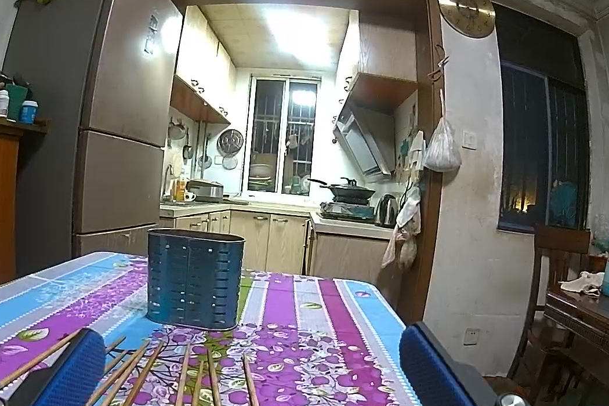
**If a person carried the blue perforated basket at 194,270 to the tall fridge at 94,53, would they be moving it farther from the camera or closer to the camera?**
farther

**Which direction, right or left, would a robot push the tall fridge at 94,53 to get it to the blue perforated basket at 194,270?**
right

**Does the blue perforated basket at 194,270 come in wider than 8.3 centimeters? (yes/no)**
yes

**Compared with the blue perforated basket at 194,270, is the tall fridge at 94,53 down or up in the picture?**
up

